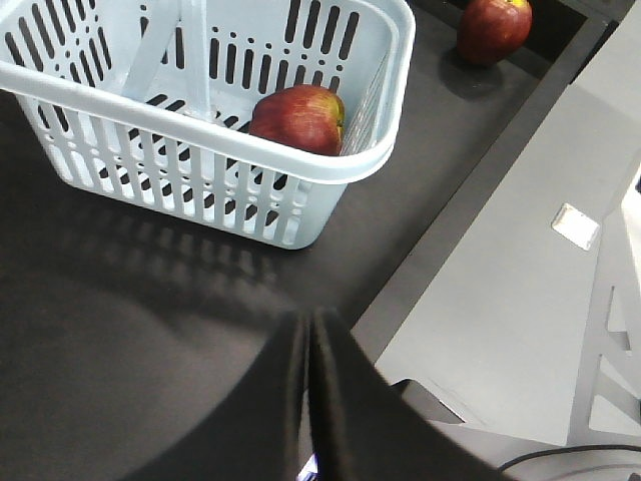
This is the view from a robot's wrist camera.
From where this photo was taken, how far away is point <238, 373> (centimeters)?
Roughly 35.4 cm.

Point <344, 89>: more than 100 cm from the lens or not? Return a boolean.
False

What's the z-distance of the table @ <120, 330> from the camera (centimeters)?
Roughly 35.5 cm.

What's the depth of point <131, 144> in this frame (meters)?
Roughly 0.333 m.

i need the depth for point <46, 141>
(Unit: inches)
Roughly 13.6 in.

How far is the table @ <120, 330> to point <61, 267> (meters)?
Roughly 0.068 m.

